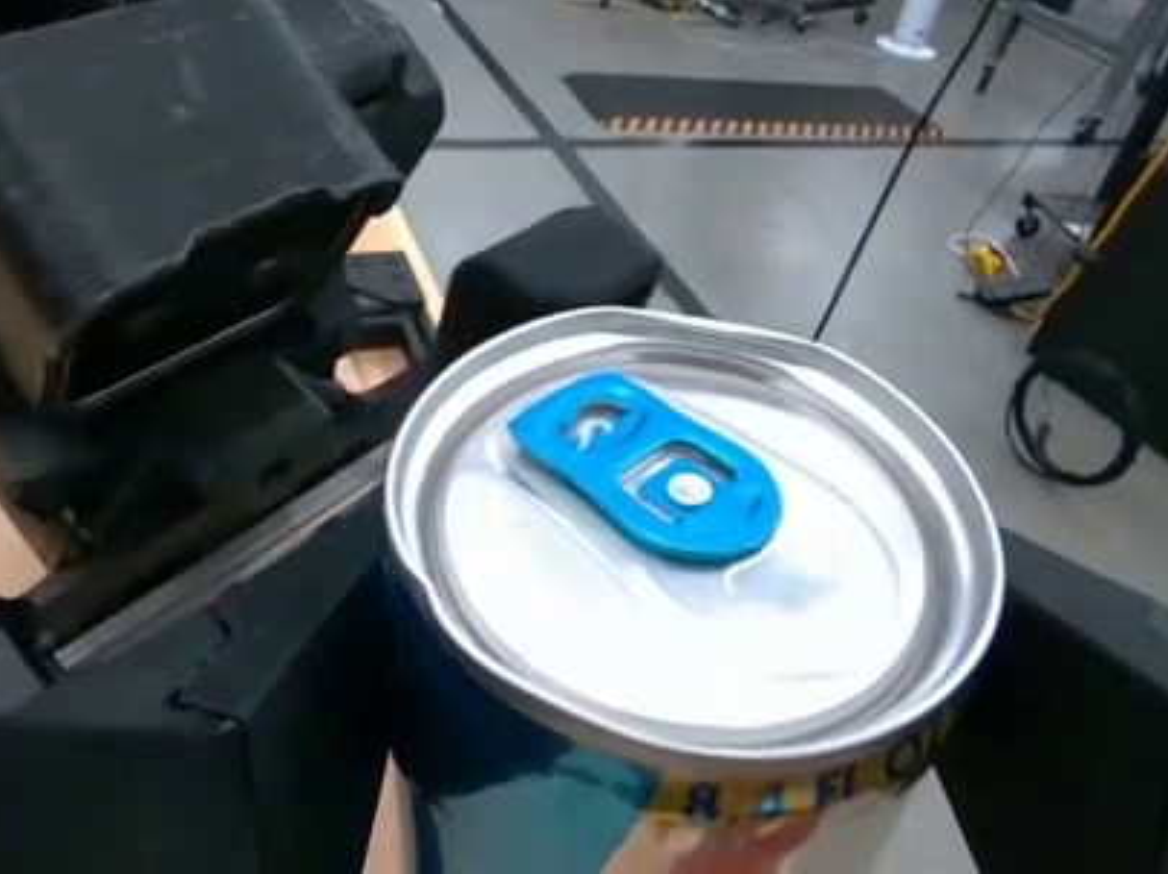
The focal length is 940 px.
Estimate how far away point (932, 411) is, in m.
2.049
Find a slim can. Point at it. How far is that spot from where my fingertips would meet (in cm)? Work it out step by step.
Where the fingertips would meet: at (659, 521), depth ≈ 10.9 cm
Slim can: at (696, 540), depth ≈ 7.9 cm
Forward = object depth - fingertip depth = 7.9 - 10.9 = -3.0 cm
Right of the fingertips ≈ 0.0 cm
Down from the fingertips ≈ -0.3 cm
Straight-line distance = √(forward² + right² + down²) = √((-3.0)² + 0.0² + (-0.3)²) = 3.0 cm
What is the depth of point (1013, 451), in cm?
196.8
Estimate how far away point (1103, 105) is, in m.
3.401
